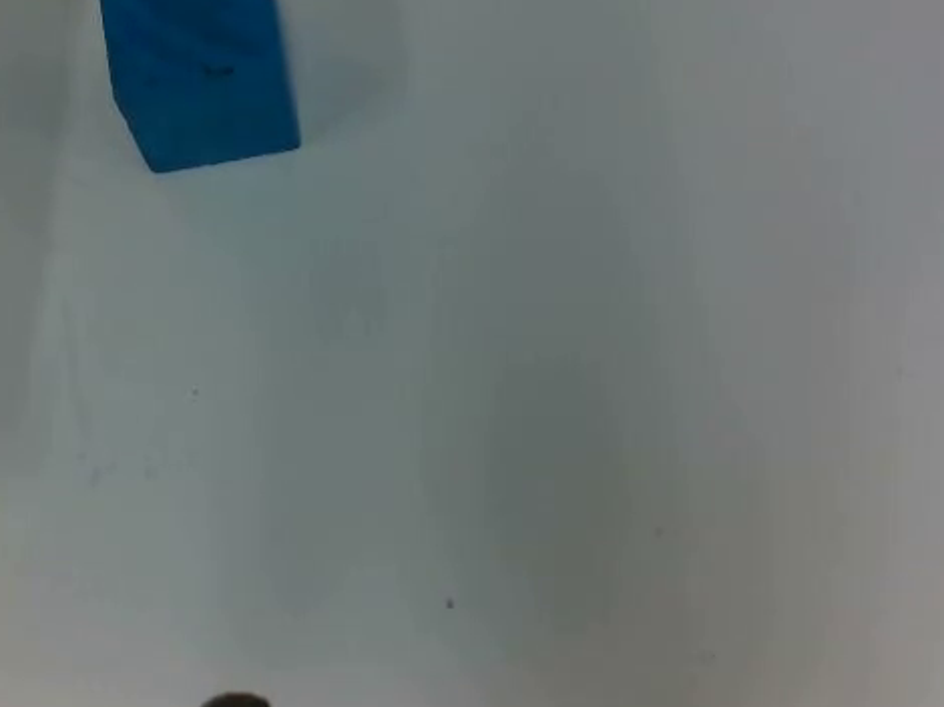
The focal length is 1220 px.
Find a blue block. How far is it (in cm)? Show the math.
Position in the image: (197, 45)
Edge pixels: (109, 61), (281, 31)
Size in the image = √((281 - 109)² + (61 - 31)²) = 175 px
True size ≈ 5.0 cm
Distance = focal length · true size / size in the image = 1220 · 5.0 / 175 = 34.9 cm
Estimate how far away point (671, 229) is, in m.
0.377
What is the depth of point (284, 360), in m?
0.376
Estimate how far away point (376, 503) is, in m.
0.364
